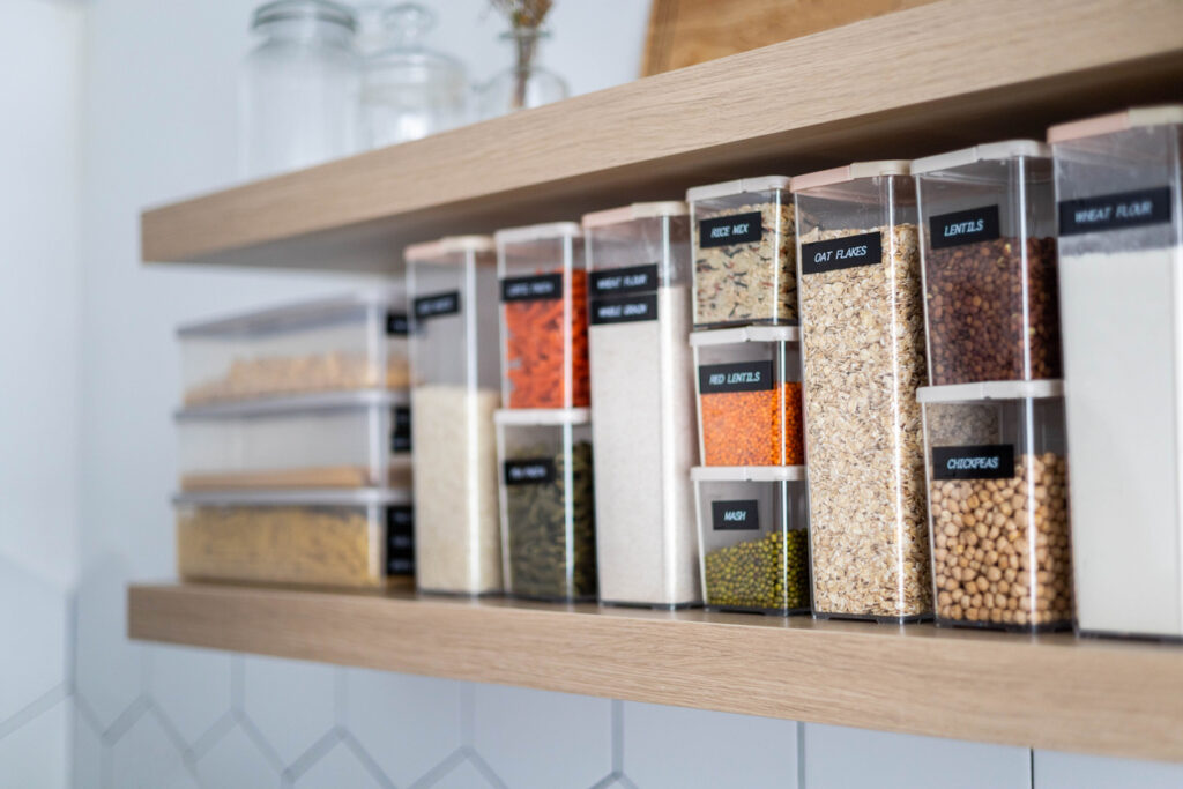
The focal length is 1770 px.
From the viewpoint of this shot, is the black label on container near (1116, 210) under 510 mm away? No.
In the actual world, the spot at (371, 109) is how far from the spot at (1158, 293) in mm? 825
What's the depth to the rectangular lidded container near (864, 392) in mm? 1092
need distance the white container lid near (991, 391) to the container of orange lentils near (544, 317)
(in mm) 372
